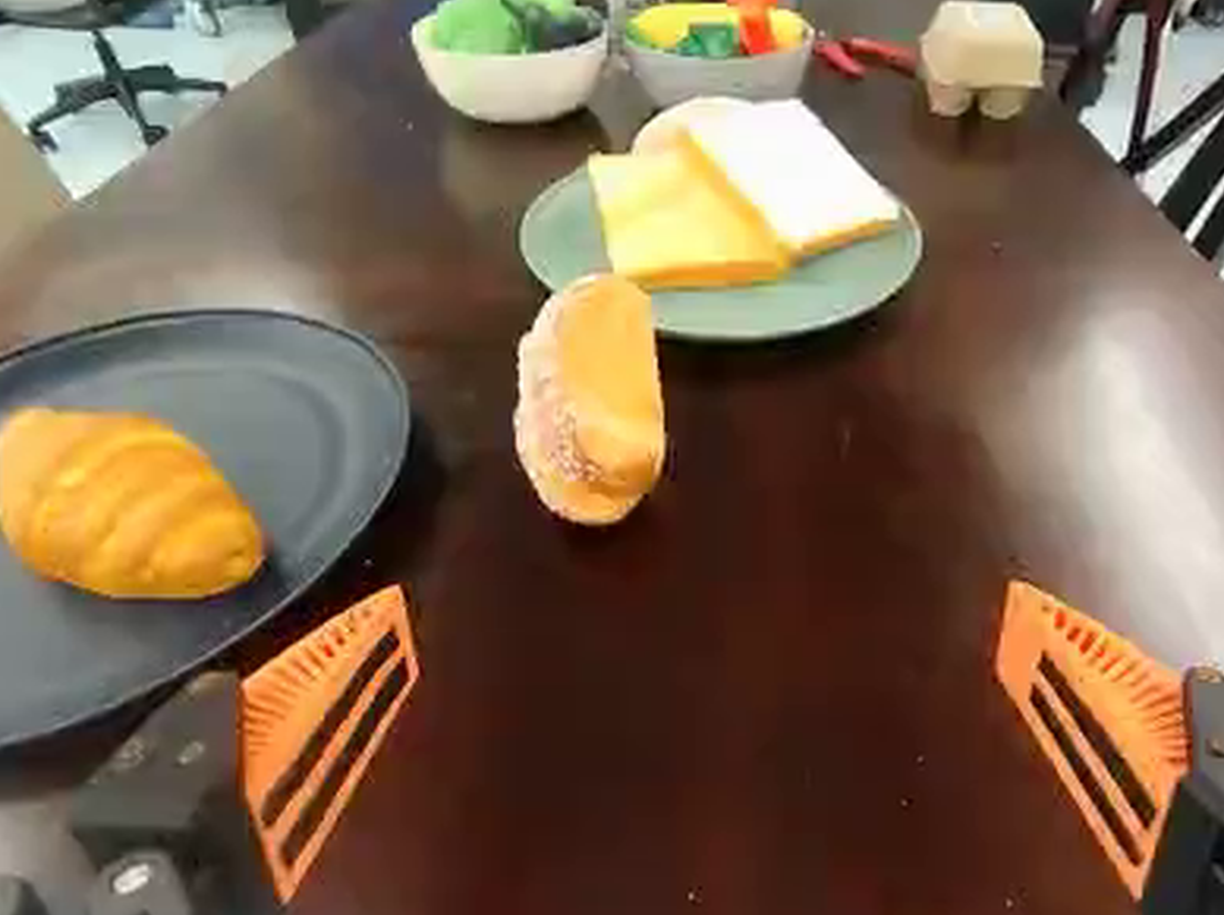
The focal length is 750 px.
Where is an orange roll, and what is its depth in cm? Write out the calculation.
Position in the image: (593, 407)
Opposite edges: (518, 407), (663, 395)
Apparent size = sqrt((663 - 518)^2 + (407 - 395)^2) = 145 px
True size ≈ 5.9 cm
Distance = focal length * true size / apparent size = 750 * 5.9 / 145 = 30.5 cm
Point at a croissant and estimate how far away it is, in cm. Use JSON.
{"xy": [130, 504], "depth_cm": 25.1}
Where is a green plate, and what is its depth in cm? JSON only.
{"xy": [832, 290], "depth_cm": 44.8}
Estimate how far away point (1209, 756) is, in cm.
11.7
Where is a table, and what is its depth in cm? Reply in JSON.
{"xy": [775, 746], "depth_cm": 25.3}
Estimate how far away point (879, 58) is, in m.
0.778
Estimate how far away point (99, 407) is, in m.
0.369
